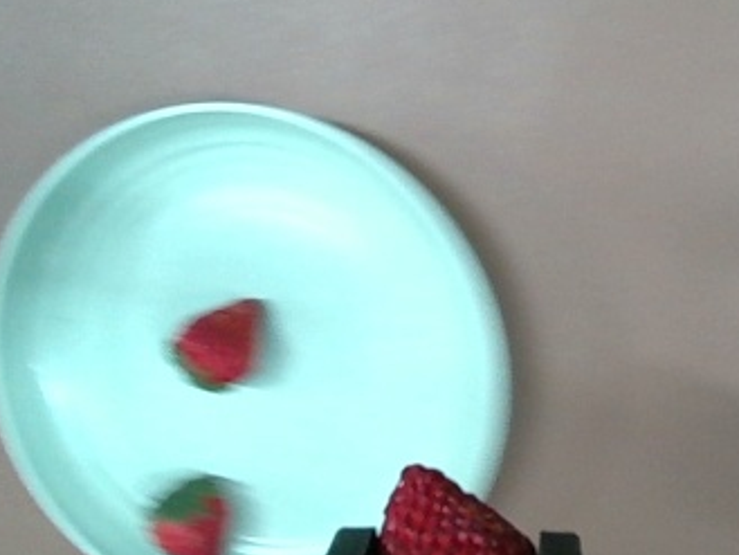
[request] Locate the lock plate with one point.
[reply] Not in view
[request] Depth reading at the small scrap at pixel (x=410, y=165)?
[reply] No small scrap in this image
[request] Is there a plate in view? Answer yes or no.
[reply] Yes
